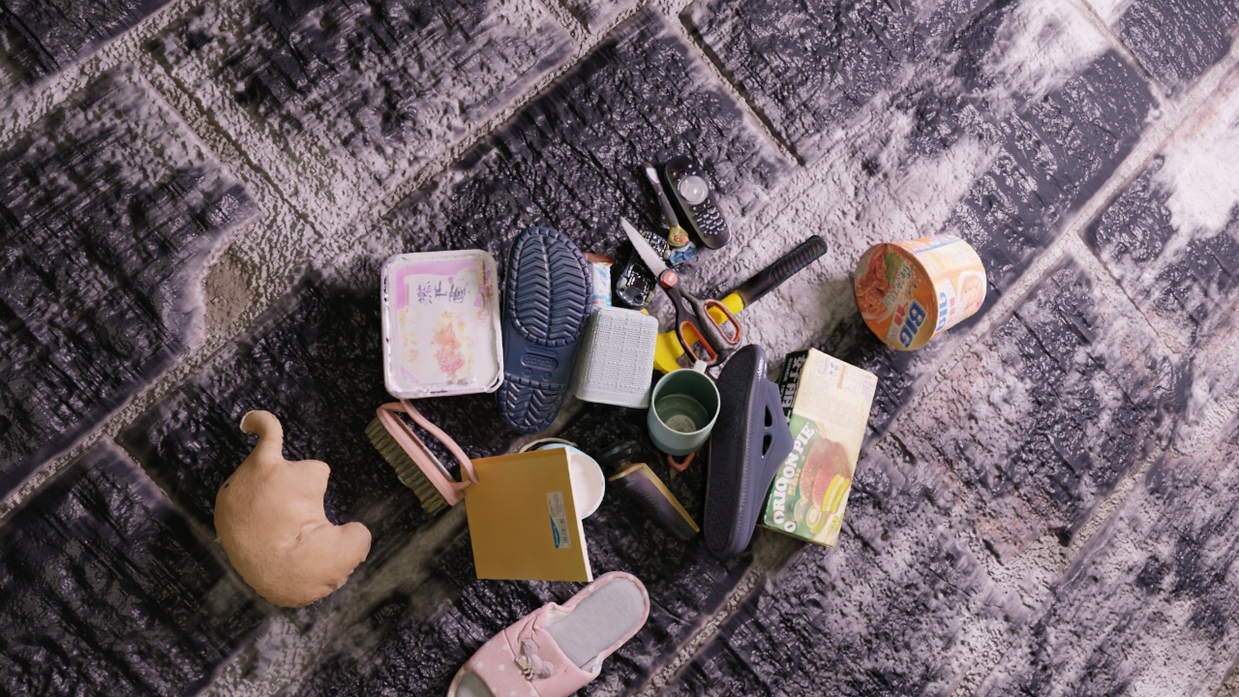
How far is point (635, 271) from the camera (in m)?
1.140
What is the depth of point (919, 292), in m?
1.148
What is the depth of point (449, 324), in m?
1.029
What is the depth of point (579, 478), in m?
0.999
